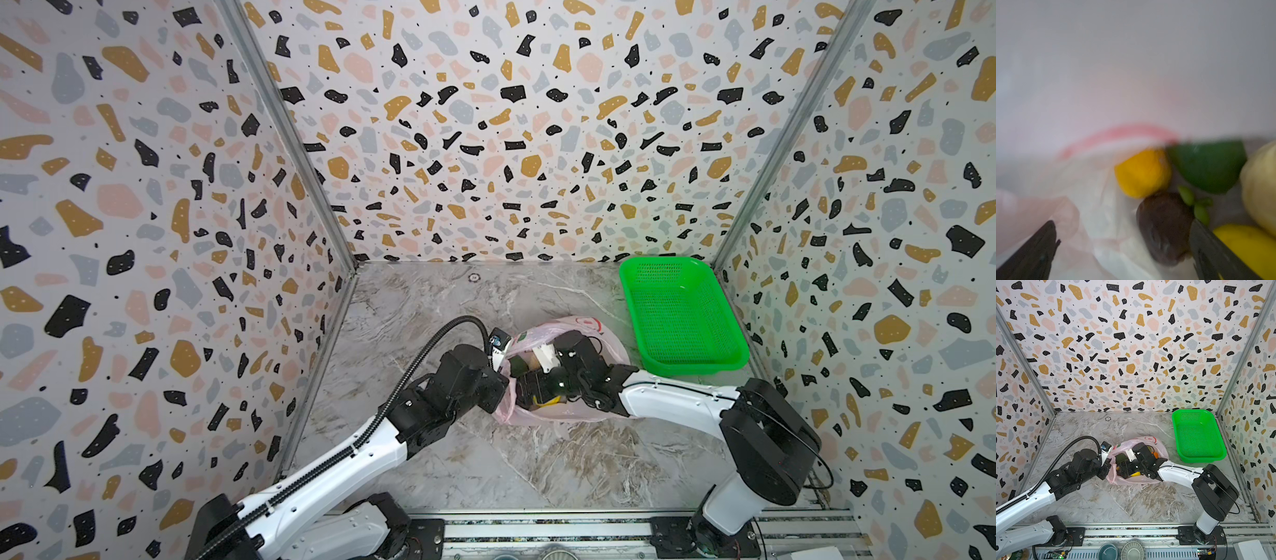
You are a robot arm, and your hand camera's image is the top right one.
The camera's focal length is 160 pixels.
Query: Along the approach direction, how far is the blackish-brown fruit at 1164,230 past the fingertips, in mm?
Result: 24 millimeters
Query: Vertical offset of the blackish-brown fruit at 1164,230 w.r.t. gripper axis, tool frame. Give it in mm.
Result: down: 38 millimeters
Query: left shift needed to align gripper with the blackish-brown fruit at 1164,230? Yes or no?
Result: no
